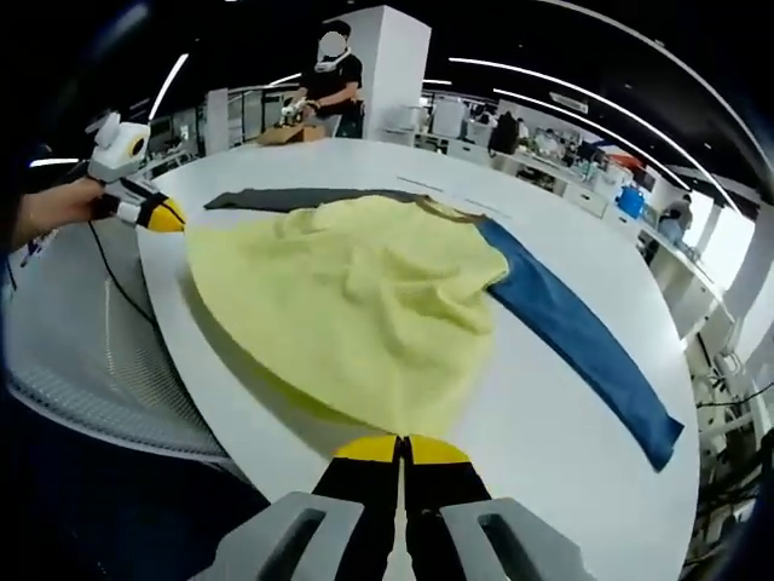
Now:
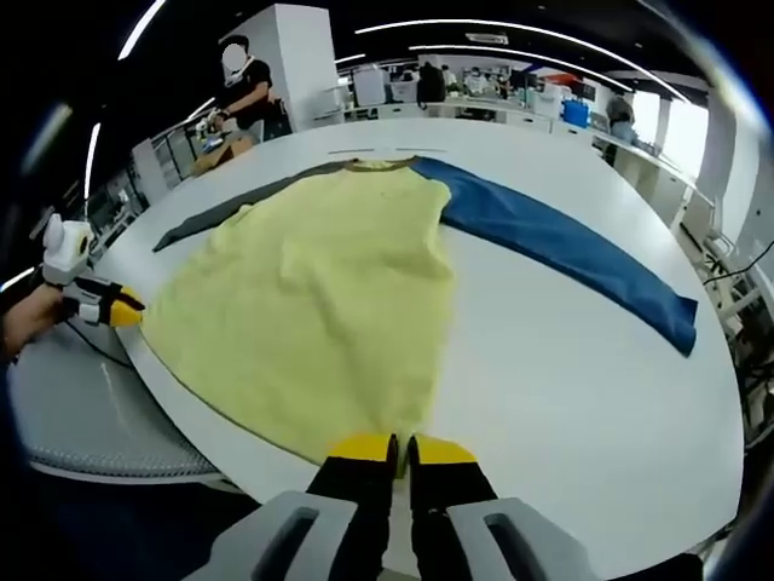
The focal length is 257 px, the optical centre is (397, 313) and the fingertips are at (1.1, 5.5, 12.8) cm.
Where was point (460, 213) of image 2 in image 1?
[510, 291]
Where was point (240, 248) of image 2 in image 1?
[307, 244]
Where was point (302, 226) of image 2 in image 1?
[372, 246]
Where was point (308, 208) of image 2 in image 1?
[378, 231]
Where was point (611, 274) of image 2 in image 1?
[618, 385]
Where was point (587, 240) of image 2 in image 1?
[609, 348]
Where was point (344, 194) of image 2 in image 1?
[412, 229]
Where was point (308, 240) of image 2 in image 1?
[376, 261]
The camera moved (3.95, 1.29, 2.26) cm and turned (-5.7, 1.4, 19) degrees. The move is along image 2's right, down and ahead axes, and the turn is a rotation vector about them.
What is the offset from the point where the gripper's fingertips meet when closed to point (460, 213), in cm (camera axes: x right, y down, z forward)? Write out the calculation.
Match in image 1: (510, 291)
Lens distortion: too large to triangulate
Estimated depth ≈ 24.3 cm
Right of the camera ≈ 6.4 cm
Down from the camera ≈ -10.2 cm
From the fingertips = (right, down, depth) - fingertips = (6.4, -10.2, 24.3) - (1.1, 5.5, 12.8) = (5.3, -15.7, 11.5) cm
If I closed now, would that point be between the fingertips? no
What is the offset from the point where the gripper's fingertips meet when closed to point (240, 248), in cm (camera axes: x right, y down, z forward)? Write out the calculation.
Match in image 1: (307, 244)
Lens distortion: too large to triangulate
Estimated depth ≈ 24.6 cm
Right of the camera ≈ -17.9 cm
Down from the camera ≈ -7.4 cm
From the fingertips = (right, down, depth) - fingertips = (-17.9, -7.4, 24.6) - (1.1, 5.5, 12.8) = (-19.0, -12.9, 11.8) cm
If I closed now, would that point be between the fingertips? no
